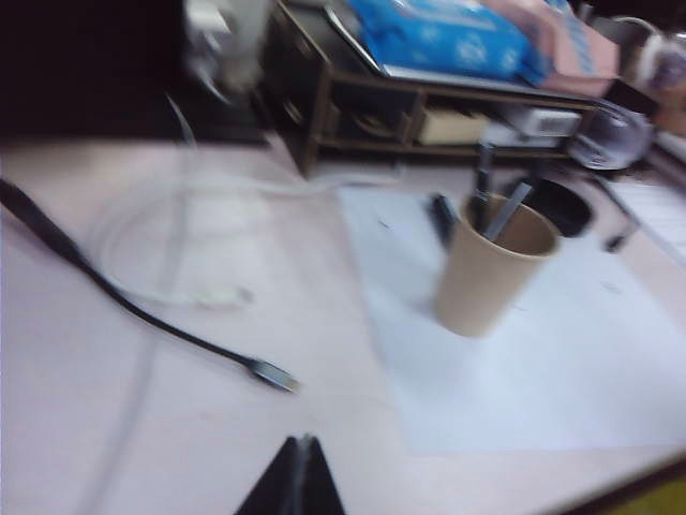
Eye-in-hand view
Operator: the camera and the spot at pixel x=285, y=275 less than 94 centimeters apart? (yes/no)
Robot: Yes.
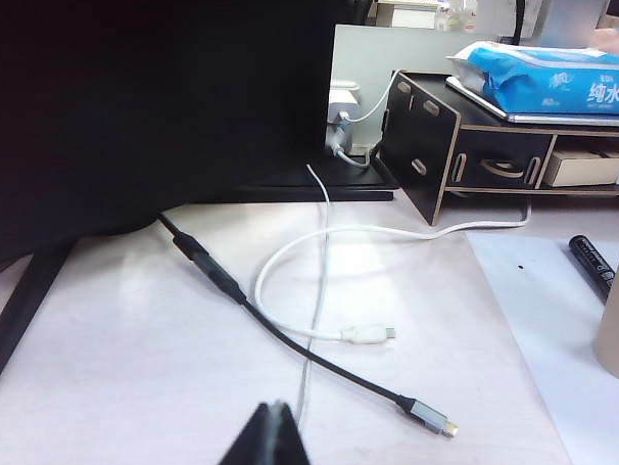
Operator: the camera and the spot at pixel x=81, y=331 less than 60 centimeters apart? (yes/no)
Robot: Yes.
